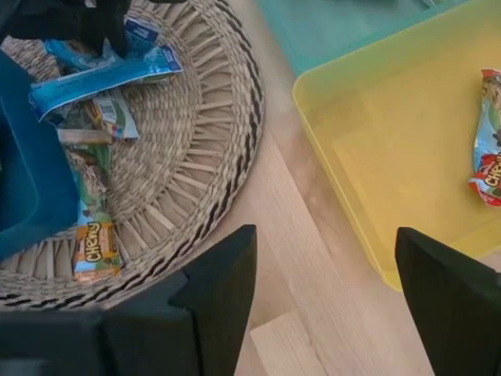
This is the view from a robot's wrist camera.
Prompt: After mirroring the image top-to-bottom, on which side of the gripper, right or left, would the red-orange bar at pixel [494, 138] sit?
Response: right

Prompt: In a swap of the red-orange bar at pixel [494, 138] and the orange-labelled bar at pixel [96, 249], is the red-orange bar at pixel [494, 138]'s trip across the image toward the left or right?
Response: left

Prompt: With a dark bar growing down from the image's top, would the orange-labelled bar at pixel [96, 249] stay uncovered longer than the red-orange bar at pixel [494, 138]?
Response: yes

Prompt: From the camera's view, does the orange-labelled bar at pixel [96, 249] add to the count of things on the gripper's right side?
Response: no

